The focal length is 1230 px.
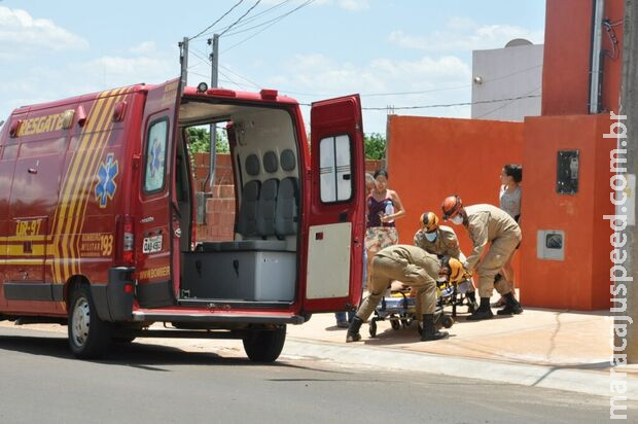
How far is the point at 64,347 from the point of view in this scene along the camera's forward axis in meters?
13.6

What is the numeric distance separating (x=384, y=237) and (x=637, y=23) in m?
5.21

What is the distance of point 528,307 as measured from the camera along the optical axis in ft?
50.2

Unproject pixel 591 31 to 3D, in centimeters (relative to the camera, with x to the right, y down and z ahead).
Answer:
(335, -222, 1511)

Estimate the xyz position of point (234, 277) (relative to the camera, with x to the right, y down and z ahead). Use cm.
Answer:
(-88, 68, 1269)

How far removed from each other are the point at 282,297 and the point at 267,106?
1930 millimetres

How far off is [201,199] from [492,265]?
11.6ft

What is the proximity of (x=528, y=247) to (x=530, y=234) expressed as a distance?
0.17m

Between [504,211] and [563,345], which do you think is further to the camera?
[504,211]

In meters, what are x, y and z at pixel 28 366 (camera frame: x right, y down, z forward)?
(-2.59, 1.38, 10.94)

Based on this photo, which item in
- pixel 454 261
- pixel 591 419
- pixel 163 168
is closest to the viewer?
pixel 591 419

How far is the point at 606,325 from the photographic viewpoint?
1352 centimetres

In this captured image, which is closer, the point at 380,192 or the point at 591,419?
the point at 591,419

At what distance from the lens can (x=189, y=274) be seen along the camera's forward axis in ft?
43.0

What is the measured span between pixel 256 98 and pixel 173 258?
1951 mm

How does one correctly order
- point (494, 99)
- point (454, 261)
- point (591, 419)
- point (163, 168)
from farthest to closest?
point (494, 99), point (454, 261), point (163, 168), point (591, 419)

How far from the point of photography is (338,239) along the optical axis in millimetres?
11836

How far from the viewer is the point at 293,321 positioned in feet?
39.1

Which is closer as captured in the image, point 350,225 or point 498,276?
point 350,225

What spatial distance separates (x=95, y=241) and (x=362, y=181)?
262 centimetres

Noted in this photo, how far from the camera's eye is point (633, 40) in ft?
36.1

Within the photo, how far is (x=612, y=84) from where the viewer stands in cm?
1498

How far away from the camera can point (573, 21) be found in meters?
15.3
